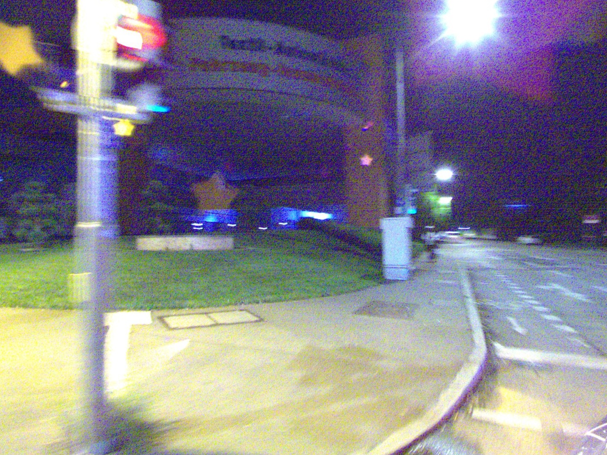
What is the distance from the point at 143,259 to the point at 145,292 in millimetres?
2350

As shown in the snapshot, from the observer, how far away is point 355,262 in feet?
53.8

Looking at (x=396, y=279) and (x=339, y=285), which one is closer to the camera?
(x=339, y=285)

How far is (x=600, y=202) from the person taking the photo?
152ft

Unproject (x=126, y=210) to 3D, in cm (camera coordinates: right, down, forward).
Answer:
(-2097, -187, 4740)

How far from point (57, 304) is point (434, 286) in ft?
29.2

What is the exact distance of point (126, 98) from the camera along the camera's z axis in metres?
2.69

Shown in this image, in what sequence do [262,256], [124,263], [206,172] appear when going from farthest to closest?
1. [206,172]
2. [262,256]
3. [124,263]

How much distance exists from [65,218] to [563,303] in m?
55.0

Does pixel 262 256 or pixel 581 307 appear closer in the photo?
pixel 581 307

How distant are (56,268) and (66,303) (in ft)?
9.35

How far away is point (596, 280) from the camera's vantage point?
1390 centimetres

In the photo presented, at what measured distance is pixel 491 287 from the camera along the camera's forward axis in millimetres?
12458

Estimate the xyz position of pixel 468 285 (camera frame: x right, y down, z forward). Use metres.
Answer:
(4.43, 1.52, 11.68)

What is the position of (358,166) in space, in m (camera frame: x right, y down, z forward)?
(5.00, -5.40, 38.68)

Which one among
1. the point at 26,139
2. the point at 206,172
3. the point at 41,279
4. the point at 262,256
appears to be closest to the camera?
the point at 41,279

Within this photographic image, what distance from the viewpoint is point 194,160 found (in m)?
54.2

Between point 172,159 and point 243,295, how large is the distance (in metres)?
48.6

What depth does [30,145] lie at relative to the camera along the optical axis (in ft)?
154

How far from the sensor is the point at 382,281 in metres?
12.1

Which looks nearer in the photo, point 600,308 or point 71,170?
point 600,308

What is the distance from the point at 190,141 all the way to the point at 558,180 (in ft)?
165

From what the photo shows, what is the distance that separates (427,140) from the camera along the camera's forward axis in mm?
18389
